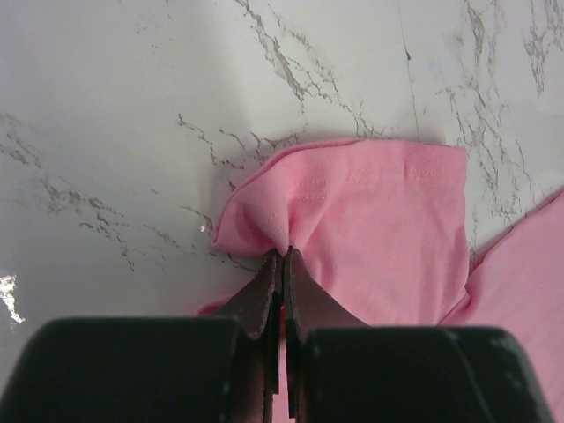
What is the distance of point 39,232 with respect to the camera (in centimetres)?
10.7

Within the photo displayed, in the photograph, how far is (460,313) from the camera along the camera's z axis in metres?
0.230

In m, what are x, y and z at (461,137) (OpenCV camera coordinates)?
(0.111, -0.048, 0.217)

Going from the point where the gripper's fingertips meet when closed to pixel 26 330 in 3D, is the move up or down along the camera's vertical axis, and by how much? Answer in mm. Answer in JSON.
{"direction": "down", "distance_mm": 19}

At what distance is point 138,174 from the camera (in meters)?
0.120

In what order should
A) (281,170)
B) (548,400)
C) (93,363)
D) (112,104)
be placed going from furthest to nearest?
(548,400), (281,170), (112,104), (93,363)

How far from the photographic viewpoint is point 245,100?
138 millimetres

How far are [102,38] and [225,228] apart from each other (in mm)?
76

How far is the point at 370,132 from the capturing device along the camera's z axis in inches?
6.92

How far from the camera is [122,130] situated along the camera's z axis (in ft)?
0.382

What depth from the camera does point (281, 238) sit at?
14.1 cm

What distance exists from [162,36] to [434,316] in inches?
8.09

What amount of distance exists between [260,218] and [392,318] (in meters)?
0.107

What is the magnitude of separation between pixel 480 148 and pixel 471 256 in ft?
0.241

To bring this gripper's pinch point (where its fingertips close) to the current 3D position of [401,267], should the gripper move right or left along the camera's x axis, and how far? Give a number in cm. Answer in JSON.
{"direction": "right", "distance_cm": 6.6}

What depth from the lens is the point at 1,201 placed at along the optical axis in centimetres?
10.1

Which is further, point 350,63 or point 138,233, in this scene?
point 350,63

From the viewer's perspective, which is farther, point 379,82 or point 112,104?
point 379,82

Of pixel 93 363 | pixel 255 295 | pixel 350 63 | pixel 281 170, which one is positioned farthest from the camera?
pixel 350 63

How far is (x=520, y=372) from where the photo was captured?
0.031 metres

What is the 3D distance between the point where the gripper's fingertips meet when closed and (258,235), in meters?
0.015

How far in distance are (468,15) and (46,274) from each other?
10.04 inches

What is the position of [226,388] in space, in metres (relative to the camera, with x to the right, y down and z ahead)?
(-0.006, 0.017, 0.033)

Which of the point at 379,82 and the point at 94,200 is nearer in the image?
the point at 94,200

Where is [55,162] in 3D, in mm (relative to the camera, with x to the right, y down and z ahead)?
(-72, -16, 107)

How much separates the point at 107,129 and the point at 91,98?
11 millimetres

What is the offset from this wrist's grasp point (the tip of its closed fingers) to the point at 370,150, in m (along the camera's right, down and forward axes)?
(0.043, -0.050, 0.022)
